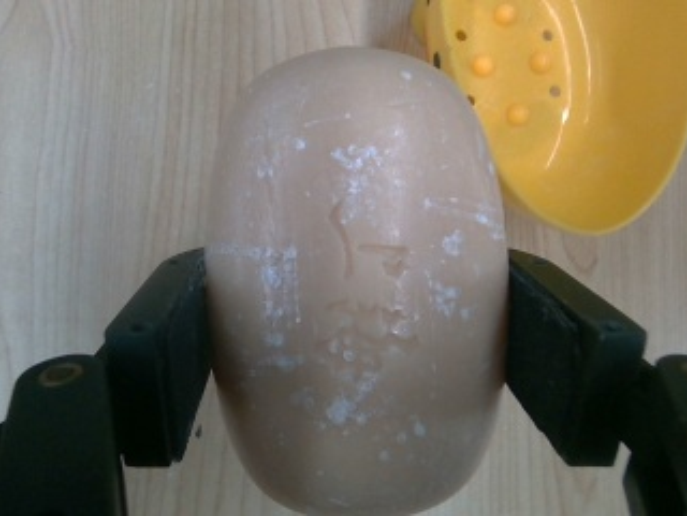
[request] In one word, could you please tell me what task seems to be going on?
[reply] Grasping
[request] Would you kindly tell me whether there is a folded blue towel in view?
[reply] No, there is no folded blue towel in view.
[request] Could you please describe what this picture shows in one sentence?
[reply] A black gripper has its jaws on either side of a smooth, rounded beige object that looks like a bar of soap, with whitish marks and faint engraved characters, above a light wood-grain surface with a yellow dish at the upper right.
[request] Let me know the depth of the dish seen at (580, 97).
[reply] Around 17.4 cm.
